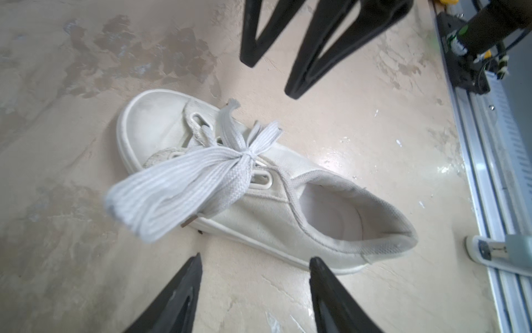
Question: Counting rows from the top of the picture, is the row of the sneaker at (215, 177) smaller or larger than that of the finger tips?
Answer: smaller

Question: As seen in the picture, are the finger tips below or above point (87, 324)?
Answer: above

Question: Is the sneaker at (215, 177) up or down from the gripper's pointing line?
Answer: up

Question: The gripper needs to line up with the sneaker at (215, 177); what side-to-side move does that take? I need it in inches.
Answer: left by 0.8 inches

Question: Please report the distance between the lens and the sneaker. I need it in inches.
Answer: about 4.0 inches

